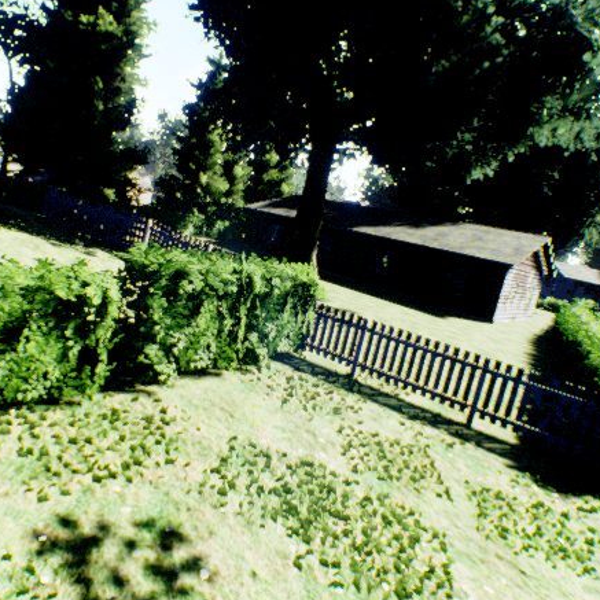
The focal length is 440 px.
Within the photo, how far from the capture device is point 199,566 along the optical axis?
3.94 meters

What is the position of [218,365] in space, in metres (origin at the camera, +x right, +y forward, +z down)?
(-1.50, 7.99, 1.18)

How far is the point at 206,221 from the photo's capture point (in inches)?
1551

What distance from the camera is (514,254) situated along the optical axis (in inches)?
1024

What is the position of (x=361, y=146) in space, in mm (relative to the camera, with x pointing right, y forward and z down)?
(4144, 29861, -10582)

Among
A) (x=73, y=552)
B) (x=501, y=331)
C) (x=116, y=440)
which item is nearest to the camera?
(x=73, y=552)

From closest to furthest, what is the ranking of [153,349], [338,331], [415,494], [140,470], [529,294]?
[140,470] → [415,494] → [153,349] → [338,331] → [529,294]

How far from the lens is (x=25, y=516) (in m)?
3.89

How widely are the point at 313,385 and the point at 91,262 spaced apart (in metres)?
6.45

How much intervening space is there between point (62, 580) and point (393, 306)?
70.6ft

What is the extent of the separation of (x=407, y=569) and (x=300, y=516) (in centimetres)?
114

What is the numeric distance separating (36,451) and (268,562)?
9.17ft

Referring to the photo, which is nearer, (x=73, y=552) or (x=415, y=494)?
(x=73, y=552)

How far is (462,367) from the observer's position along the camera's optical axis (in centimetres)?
923

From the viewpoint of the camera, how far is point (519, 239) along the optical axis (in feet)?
94.3

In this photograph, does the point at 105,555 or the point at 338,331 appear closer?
the point at 105,555

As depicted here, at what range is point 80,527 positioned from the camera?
13.0 ft

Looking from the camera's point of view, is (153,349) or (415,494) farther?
(153,349)

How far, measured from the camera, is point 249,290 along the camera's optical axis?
823cm

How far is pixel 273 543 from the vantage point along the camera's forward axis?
447 centimetres

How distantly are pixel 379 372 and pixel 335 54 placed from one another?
26.9 m

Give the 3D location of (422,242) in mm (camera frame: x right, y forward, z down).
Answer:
(7534, 27962, -3685)

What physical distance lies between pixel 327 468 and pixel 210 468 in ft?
5.43
